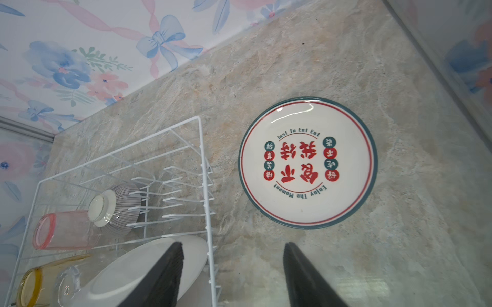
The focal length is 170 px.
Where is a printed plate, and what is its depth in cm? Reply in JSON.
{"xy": [307, 162], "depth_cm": 27.9}
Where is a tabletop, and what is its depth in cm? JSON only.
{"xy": [346, 66], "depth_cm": 31.2}
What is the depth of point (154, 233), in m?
0.373
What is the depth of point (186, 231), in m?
0.344
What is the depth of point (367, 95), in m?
0.284
